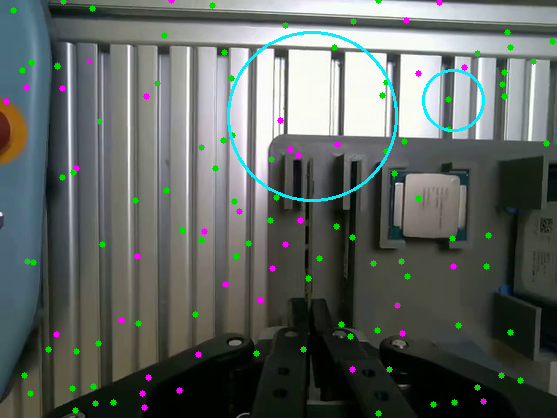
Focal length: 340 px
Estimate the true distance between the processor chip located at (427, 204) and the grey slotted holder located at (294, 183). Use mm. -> 86 mm
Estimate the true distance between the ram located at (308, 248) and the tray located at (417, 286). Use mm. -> 80 mm
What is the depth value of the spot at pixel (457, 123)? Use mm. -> 238 mm
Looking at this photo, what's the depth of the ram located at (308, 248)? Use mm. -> 228 mm
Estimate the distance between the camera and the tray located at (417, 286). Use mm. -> 233 mm
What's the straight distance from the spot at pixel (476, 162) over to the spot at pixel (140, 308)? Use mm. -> 250 mm
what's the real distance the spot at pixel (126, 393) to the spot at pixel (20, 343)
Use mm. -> 164 mm
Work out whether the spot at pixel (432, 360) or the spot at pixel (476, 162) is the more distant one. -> the spot at pixel (476, 162)
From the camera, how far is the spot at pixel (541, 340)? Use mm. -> 207 mm
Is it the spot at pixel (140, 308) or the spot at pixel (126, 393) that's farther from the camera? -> the spot at pixel (140, 308)
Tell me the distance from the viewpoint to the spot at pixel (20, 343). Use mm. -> 193 mm
